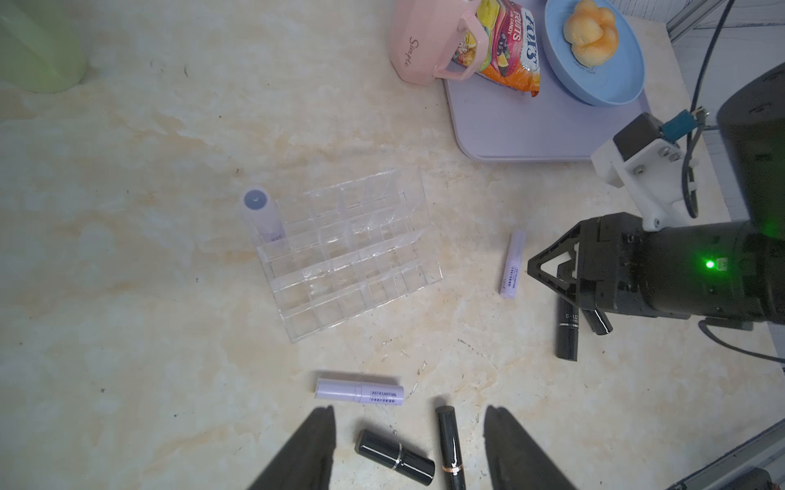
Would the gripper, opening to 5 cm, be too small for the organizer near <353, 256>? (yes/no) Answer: Yes
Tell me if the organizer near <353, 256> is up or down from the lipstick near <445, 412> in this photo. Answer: up
